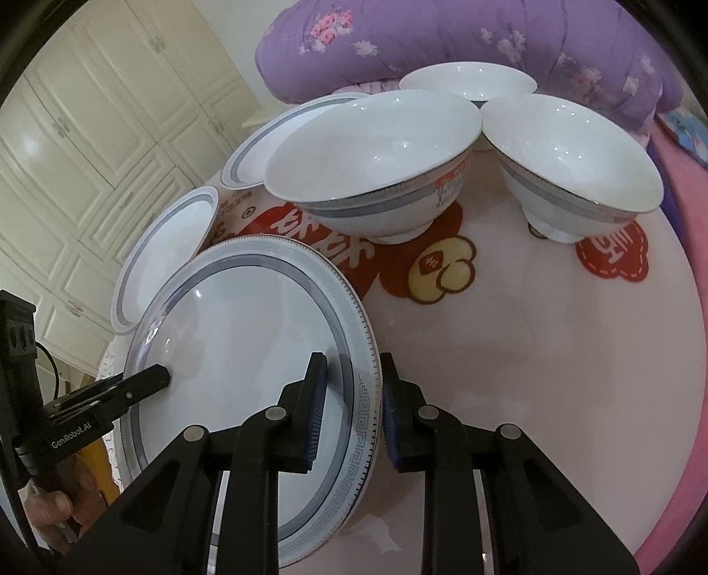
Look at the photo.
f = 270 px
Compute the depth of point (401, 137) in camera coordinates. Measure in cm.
15.7 centimeters.
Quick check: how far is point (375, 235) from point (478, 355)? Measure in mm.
78 millimeters.
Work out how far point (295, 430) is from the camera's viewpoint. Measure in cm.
7.1 centimeters.
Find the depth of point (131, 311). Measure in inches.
9.2 inches.
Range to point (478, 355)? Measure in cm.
11.6 centimeters.
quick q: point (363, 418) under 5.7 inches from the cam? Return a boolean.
True
